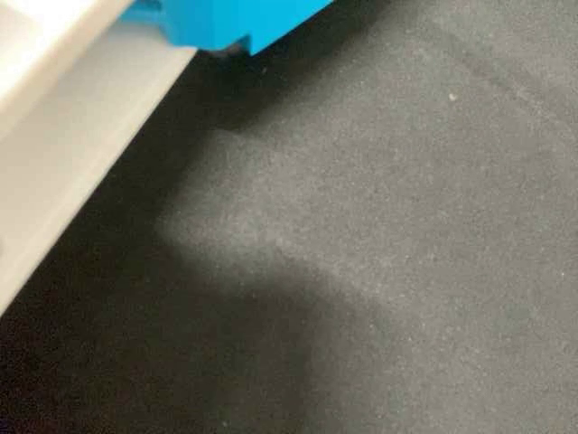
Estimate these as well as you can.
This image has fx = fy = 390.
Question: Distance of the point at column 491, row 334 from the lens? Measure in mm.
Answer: 133 mm.

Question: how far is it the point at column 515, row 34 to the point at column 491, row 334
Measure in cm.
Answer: 13.6 cm.

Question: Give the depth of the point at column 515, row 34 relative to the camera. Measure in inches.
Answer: 7.1 in.

